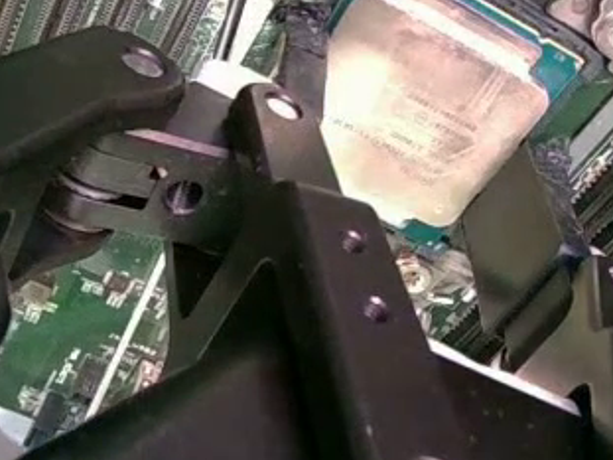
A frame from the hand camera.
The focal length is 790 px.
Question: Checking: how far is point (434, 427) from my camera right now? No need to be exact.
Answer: 7cm.

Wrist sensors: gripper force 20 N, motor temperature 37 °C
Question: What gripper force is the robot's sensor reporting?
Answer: 20 N

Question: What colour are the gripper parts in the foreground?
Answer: Black

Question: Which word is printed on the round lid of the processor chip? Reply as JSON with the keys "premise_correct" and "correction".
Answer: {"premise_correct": false, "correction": "The lid of the processor chip is not round; it is roughly square with rounded corners."}

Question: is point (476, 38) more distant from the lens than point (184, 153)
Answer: Yes.

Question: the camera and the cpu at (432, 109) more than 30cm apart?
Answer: No.

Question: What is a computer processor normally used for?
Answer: Running a computer's programs and calculations

